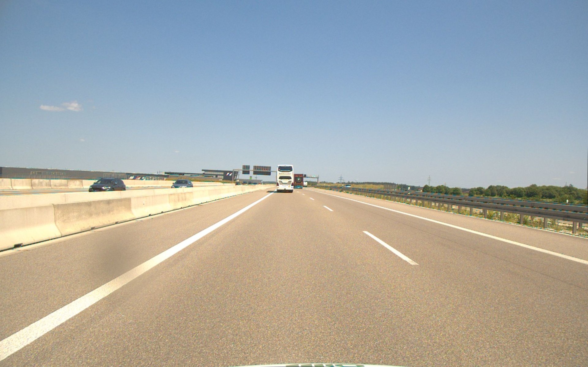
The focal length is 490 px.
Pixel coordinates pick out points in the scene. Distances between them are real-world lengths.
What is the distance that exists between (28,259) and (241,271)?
4140 mm

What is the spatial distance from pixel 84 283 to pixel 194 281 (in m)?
1.60

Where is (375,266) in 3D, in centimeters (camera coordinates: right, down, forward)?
(141, 150, 907)

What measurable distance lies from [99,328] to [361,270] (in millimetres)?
4668

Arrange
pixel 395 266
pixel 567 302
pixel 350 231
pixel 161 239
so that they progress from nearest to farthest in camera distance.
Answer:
1. pixel 567 302
2. pixel 395 266
3. pixel 161 239
4. pixel 350 231

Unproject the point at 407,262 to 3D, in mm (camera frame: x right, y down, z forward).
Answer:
(2086, 1511, 9516)

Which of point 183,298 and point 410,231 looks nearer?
point 183,298

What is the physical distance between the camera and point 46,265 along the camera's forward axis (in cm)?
866

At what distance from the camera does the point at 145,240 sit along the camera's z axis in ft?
41.2

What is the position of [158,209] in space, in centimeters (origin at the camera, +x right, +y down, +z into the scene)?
(-629, 122, 2220)

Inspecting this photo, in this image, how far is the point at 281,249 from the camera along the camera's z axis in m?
11.2

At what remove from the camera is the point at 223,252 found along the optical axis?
35.0 ft

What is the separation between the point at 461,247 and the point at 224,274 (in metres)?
6.52

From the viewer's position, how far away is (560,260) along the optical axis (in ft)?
33.7

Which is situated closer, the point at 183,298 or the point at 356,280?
the point at 183,298

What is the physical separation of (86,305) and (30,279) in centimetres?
212

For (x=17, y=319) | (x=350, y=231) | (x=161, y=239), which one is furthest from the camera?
(x=350, y=231)

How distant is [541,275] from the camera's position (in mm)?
8545

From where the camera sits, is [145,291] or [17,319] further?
[145,291]

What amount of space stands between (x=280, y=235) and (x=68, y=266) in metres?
6.65

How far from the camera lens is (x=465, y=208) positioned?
29934 mm

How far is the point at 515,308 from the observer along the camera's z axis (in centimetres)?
613

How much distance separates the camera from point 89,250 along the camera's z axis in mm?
10737
